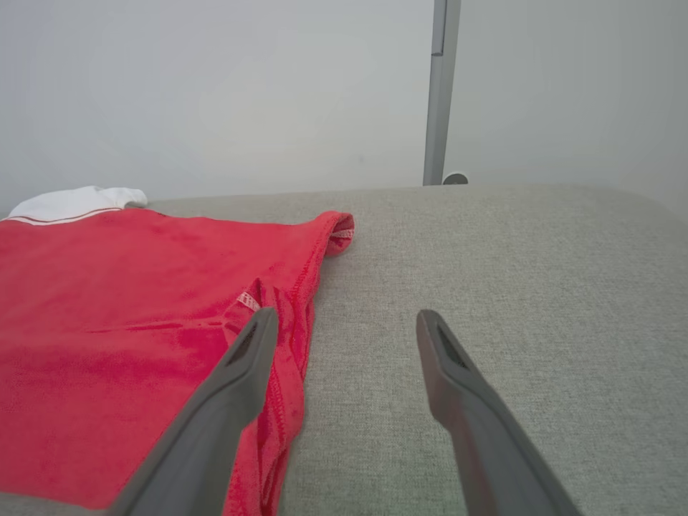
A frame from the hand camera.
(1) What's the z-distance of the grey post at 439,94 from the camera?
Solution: 524 mm
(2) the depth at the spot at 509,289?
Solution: 240 mm
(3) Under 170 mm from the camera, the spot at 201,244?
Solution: No
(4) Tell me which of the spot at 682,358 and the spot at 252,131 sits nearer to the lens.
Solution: The spot at 682,358
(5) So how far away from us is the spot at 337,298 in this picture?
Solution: 237 mm
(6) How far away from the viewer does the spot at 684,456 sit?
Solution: 156 mm
